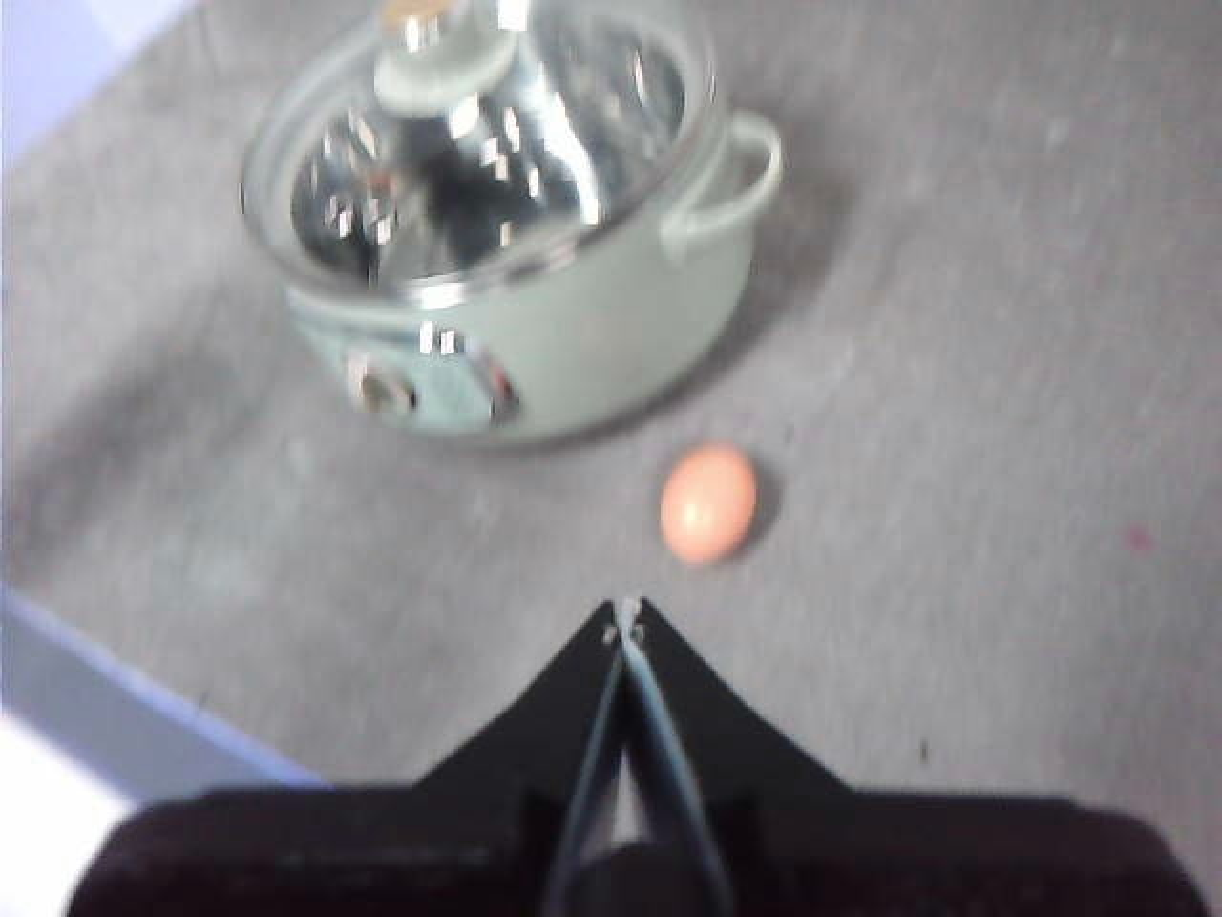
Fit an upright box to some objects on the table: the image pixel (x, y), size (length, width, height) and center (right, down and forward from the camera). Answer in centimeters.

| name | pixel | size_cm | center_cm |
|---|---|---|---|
| brown egg | [709, 499] | [5.5, 4.0, 3.5] | [4.8, 2.6, 40.6] |

